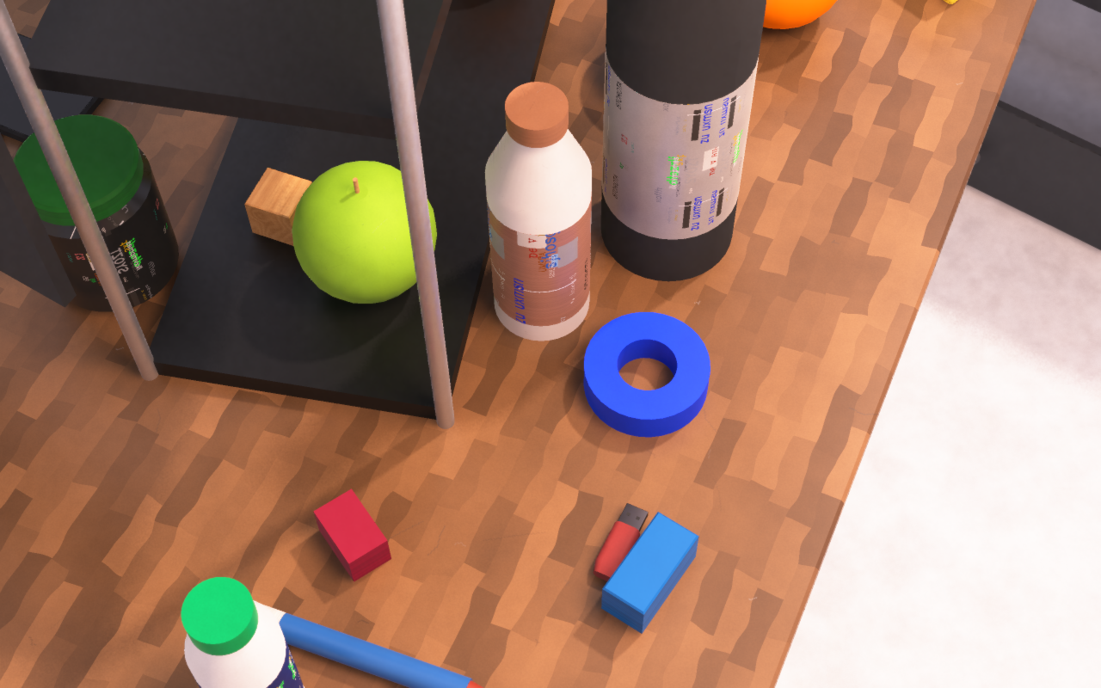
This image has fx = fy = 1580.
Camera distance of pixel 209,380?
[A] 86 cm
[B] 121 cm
A
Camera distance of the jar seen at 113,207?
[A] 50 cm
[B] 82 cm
B
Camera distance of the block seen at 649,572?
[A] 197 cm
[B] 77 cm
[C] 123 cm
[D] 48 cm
B
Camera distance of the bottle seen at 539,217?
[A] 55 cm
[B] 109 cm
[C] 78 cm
C
